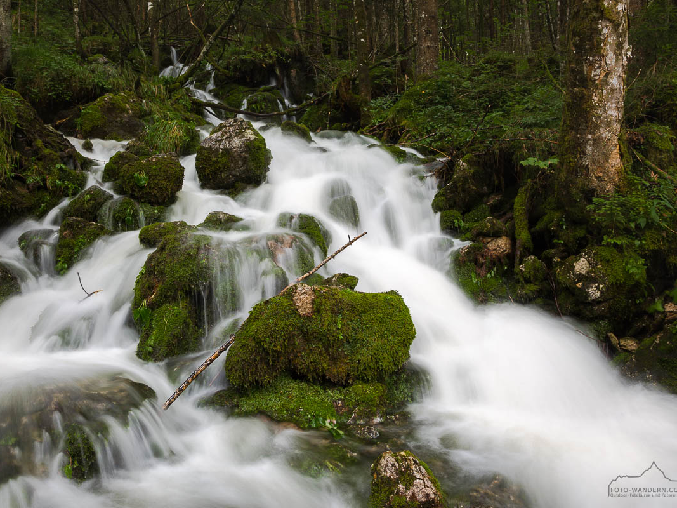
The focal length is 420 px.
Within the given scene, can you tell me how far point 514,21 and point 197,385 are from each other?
22199 mm

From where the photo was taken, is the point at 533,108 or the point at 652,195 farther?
the point at 533,108

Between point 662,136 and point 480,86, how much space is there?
15.7 ft

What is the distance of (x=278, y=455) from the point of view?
3445 millimetres

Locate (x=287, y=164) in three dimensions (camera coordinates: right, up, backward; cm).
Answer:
(-119, 210, -977)

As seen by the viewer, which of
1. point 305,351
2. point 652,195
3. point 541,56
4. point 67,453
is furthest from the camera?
point 541,56

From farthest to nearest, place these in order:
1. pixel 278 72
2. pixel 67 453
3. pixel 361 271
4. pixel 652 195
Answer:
1. pixel 278 72
2. pixel 361 271
3. pixel 652 195
4. pixel 67 453

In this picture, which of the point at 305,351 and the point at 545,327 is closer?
the point at 305,351

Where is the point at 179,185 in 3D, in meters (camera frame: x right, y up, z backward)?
(-2.94, 1.27, -7.74)

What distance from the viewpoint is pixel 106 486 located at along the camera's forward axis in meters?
3.05

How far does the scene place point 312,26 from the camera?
65.2 feet

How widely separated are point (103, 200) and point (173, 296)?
10.9ft

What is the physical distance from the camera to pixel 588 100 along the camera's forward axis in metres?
4.96

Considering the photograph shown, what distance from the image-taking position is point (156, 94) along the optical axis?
37.7ft

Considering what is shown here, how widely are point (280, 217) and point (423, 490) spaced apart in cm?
515

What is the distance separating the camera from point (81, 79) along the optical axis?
34.4ft

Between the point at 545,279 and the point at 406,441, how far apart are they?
3327 millimetres

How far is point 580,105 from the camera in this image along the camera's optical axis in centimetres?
505

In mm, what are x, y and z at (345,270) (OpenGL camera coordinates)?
(107, -250, -6406)

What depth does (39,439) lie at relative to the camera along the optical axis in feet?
10.1

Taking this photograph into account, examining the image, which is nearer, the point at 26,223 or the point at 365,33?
the point at 26,223

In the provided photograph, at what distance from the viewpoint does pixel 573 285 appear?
5163 millimetres

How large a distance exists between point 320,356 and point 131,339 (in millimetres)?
2656
